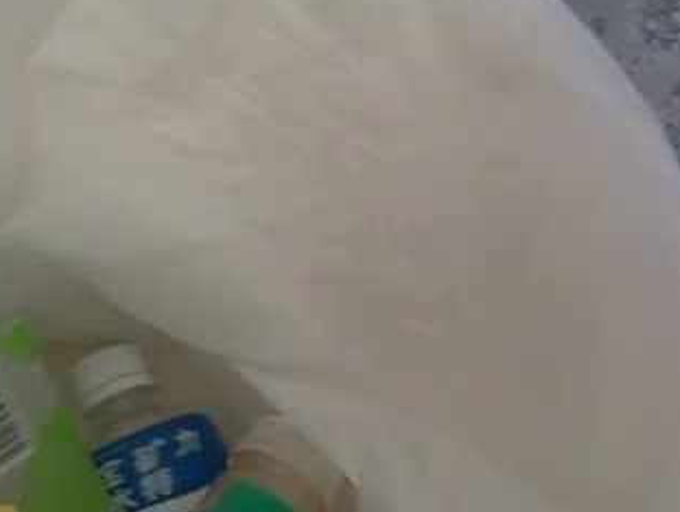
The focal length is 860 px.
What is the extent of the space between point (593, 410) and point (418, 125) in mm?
76

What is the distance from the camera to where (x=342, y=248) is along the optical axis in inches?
9.63

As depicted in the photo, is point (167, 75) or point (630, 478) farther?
point (167, 75)

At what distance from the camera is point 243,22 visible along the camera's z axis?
8.21 inches

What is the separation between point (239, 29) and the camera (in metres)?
0.21

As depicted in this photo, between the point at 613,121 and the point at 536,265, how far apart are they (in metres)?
0.04

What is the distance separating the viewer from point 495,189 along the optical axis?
18.1 centimetres

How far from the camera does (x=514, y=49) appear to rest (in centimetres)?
15.7

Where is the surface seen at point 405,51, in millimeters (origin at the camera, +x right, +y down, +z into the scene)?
(14, -44, 182)

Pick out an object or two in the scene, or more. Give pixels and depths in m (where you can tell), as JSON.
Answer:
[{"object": "blue-labelled bottle", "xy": [149, 462]}, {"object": "bag", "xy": [355, 147], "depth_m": 0.216}]

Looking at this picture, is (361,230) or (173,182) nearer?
(361,230)

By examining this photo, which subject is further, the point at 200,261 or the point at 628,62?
the point at 628,62

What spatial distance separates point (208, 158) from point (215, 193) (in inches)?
0.50

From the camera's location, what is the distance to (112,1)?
0.21 meters

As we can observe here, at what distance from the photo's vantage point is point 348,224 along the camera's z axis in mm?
238

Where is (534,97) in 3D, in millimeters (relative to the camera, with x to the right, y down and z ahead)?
(36, -30, 158)

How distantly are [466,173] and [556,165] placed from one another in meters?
0.03

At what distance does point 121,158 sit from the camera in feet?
0.84
